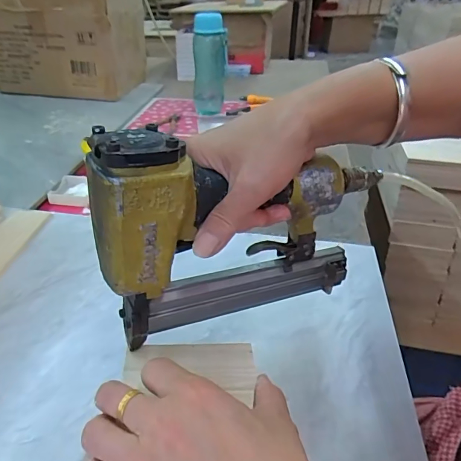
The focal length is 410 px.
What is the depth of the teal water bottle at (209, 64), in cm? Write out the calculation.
Edges: (209, 12), (209, 116)
Actual size ≈ 25.8 cm
Size in pixels = 116 - 12 = 104 px
Depth = focal length · actual size / size in pixels = 410 · 25.8 / 104 = 101.7 cm
